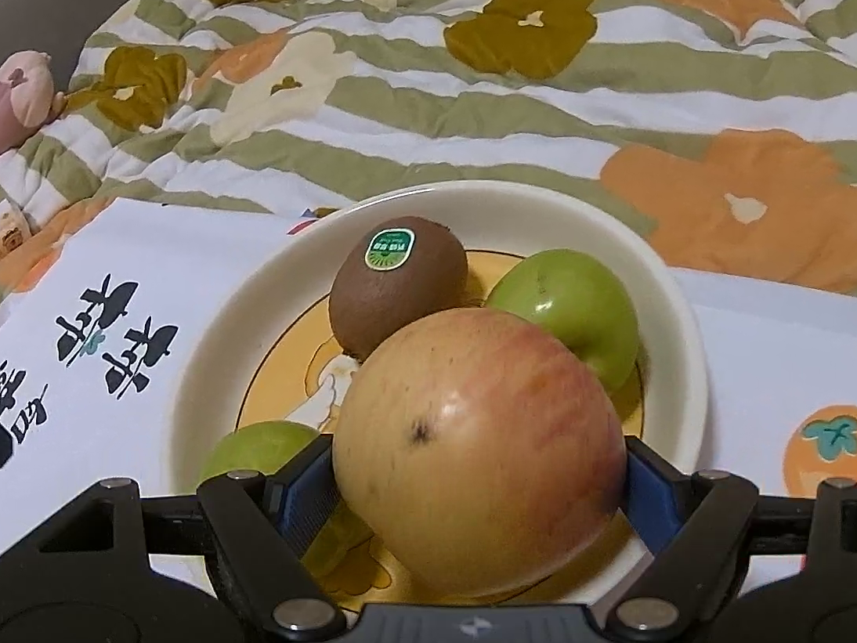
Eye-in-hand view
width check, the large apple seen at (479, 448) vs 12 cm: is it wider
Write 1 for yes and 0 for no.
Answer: 0
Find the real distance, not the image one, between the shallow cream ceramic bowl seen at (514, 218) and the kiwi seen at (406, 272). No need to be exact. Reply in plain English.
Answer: ~6 cm
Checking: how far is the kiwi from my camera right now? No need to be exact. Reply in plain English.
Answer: It's 22 cm away.
